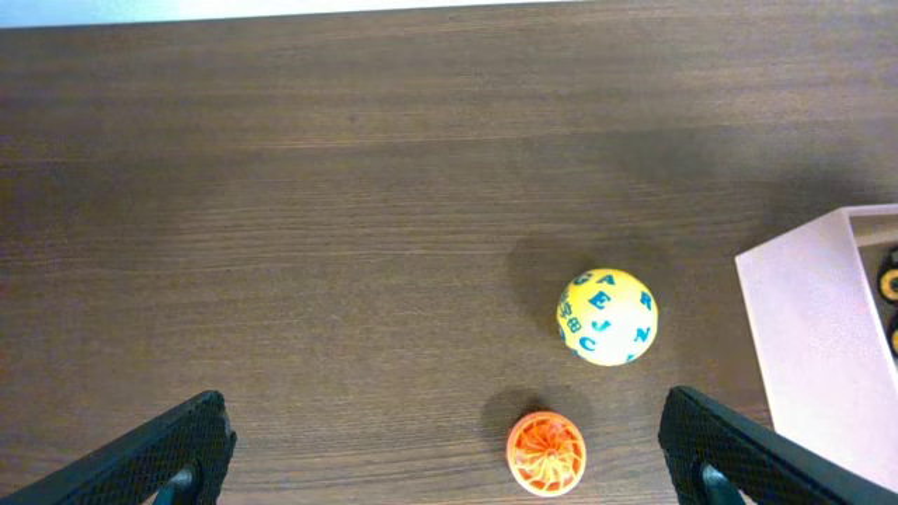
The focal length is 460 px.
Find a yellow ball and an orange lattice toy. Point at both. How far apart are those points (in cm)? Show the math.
Yellow ball: pixel (606, 314), depth ≈ 29.0 cm
Orange lattice toy: pixel (547, 446), depth ≈ 29.8 cm
Difference in the image plane ≈ 9.5 cm
Depth difference = 29.8 − 29.0 = 0.8 cm
Straight-line distance = √(difference in the image plane² + depth difference²) = √(9.5² + 0.8²) = 9.5 cm
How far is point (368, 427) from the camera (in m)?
0.329
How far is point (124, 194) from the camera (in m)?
0.386
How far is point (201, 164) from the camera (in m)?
0.393
